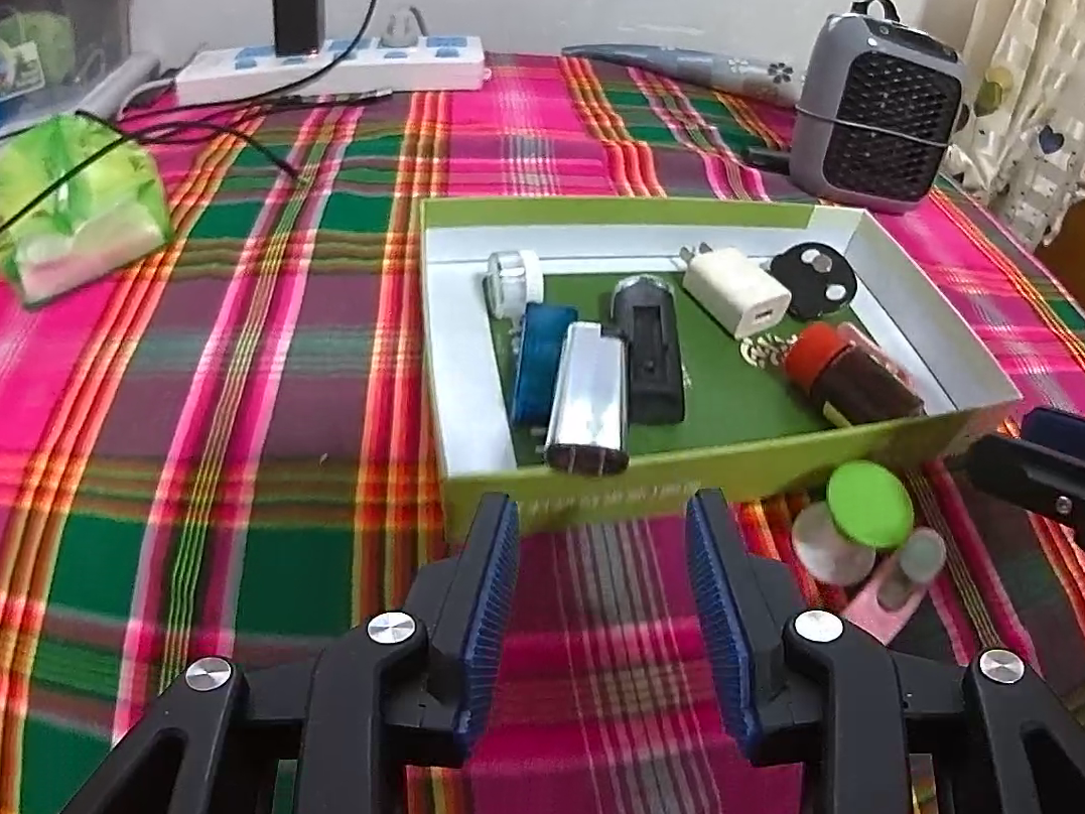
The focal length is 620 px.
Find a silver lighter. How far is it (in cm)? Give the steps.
Location: (589, 393)
Endpoints: (554, 398), (626, 398)
Size in the image = 626 - 554 = 72 px
Physical size ≈ 2.1 cm
Distance = focal length * physical size / size in the image = 620 * 2.1 / 72 = 18.1 cm
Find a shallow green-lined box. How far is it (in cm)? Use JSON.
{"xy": [606, 243], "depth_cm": 29.4}
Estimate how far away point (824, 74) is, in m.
0.344
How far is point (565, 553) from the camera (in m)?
0.186
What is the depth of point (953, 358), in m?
0.265
